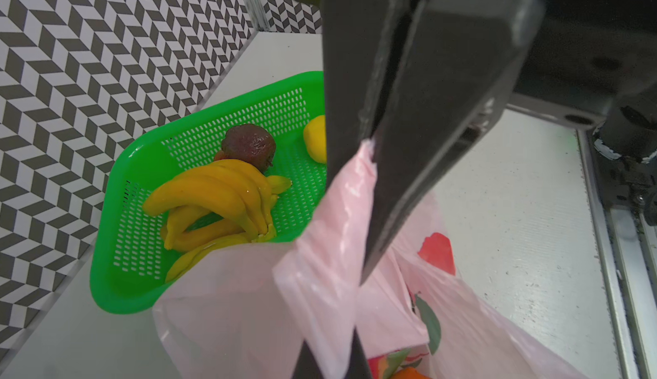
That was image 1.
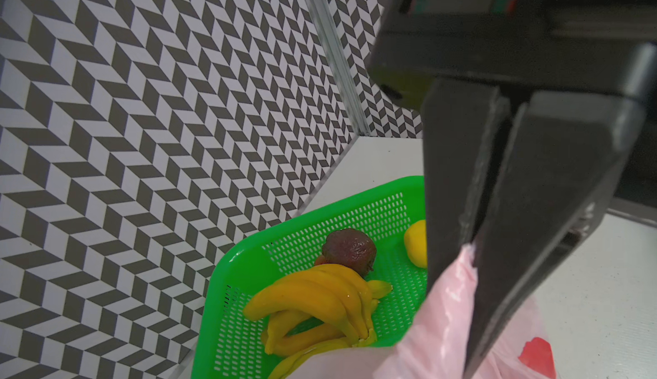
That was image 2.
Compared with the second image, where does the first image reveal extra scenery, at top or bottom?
bottom
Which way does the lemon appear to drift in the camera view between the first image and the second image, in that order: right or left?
right
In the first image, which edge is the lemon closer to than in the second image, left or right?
left
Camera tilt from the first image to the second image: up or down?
up
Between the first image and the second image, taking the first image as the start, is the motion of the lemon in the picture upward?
no
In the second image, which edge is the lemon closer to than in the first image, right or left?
right
